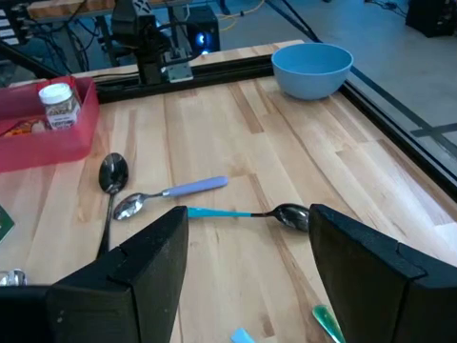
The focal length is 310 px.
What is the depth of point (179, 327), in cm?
30.1
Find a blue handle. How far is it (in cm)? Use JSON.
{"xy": [213, 182], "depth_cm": 43.8}
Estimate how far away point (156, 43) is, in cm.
60.6
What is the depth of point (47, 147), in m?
0.48
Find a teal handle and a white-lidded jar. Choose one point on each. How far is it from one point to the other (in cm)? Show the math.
Teal handle: at (196, 212), depth ≈ 39.6 cm
White-lidded jar: at (59, 99), depth ≈ 46.7 cm
Difference in the image plane ≈ 26.8 cm
Depth difference = 46.7 − 39.6 = 7.1 cm
Distance = √(difference in the image plane² + depth difference²) = √(26.8² + 7.1²) = 27.7 cm
